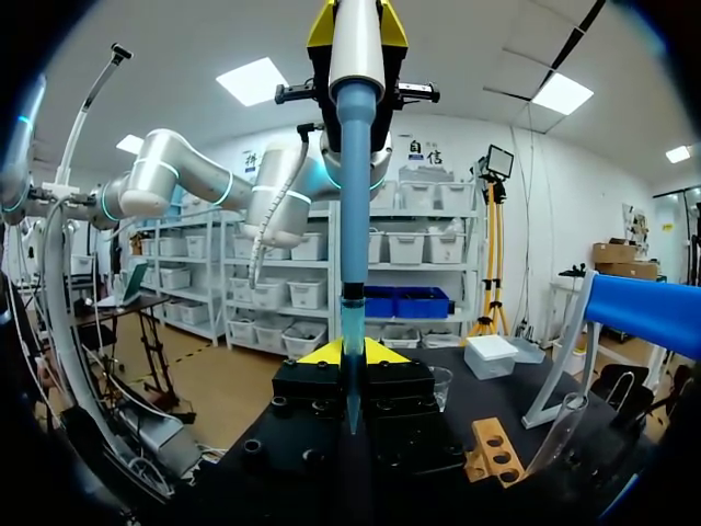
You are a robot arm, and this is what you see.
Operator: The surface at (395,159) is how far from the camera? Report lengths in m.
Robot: 2.285 m
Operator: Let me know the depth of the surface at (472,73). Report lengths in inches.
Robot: 54.4 in
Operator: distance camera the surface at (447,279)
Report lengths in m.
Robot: 2.201 m
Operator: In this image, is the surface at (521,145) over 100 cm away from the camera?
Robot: Yep
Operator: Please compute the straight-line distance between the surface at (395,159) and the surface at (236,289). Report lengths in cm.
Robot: 212.0 cm
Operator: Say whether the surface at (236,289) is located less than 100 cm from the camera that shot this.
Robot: Nope
